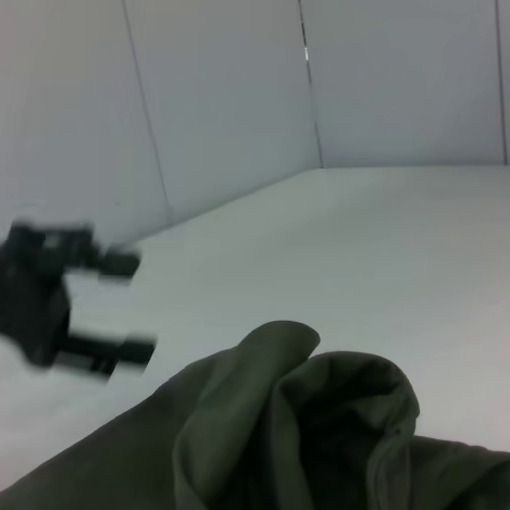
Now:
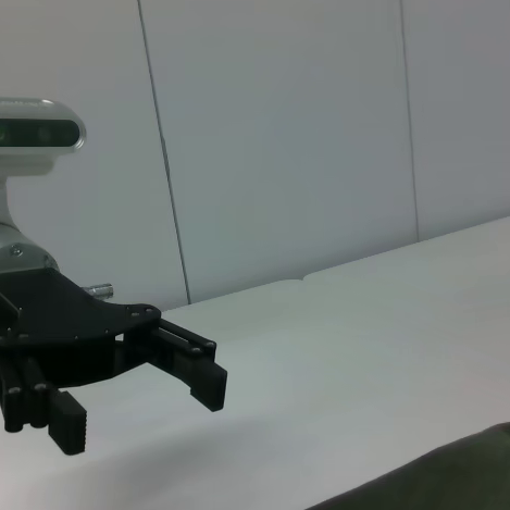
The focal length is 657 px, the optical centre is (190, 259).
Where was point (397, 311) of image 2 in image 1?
[151, 287]
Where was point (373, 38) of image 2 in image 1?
[105, 48]
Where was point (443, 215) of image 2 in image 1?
[189, 202]
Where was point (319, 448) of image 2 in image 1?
[80, 408]
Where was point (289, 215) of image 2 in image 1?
[51, 215]
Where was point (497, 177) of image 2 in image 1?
[229, 165]
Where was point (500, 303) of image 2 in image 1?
[231, 268]
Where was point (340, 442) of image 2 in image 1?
[98, 399]
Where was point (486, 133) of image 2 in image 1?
[215, 127]
